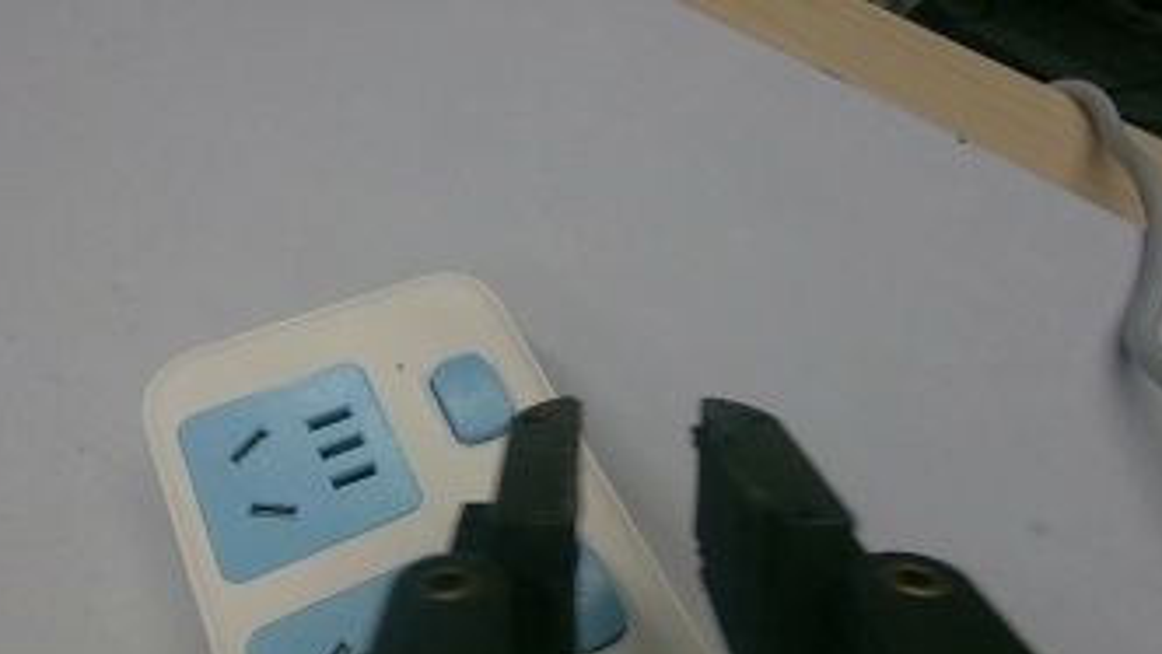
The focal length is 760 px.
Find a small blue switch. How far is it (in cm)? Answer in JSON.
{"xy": [467, 389], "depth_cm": 14.2}
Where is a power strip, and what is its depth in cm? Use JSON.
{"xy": [323, 421], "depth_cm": 13.7}
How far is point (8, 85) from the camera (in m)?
0.21
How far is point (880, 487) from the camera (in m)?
0.18
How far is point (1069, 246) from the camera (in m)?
0.22
